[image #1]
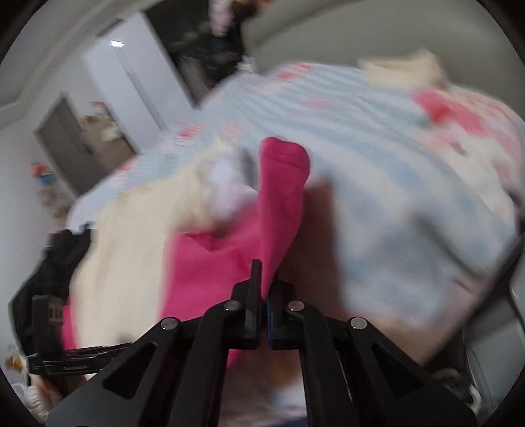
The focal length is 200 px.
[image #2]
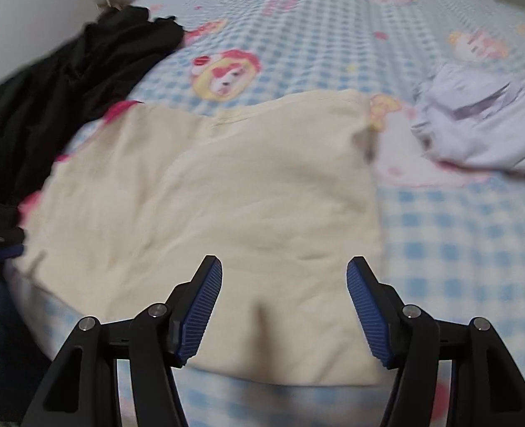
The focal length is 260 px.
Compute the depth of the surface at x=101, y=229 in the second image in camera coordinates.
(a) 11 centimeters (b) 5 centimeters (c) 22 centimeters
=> (c)
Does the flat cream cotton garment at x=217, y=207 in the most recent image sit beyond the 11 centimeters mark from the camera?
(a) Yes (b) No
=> (a)
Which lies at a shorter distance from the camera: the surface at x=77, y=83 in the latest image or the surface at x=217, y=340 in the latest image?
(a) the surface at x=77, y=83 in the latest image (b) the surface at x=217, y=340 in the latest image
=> (b)
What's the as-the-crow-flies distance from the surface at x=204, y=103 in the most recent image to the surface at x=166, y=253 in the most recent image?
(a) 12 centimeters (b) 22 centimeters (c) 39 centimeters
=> (b)
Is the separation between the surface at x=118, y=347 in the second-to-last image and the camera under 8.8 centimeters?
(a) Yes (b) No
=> (b)
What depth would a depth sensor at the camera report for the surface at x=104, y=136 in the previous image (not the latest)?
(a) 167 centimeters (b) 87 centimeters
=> (a)
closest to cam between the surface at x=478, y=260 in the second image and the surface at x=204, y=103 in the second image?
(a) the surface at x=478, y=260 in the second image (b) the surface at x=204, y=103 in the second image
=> (a)
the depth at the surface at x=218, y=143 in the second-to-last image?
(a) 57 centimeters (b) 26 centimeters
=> (a)
